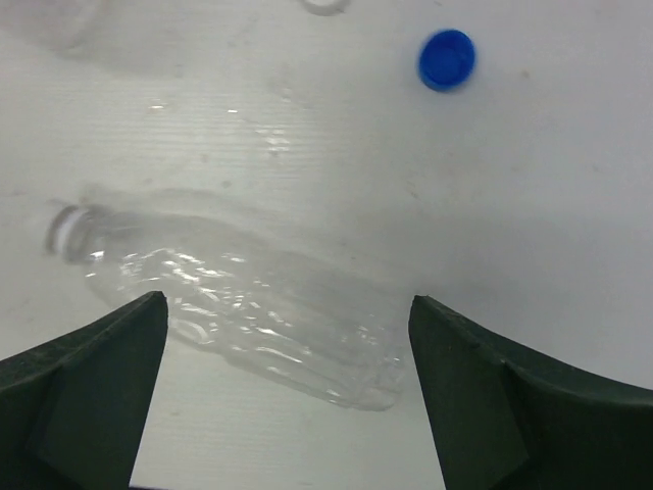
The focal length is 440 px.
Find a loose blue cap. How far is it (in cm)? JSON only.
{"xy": [447, 58], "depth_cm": 24.2}
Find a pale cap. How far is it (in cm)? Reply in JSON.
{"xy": [65, 229], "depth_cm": 27.6}
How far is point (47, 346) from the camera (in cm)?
9.3
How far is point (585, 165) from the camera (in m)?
0.252
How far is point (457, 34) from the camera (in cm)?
23.7
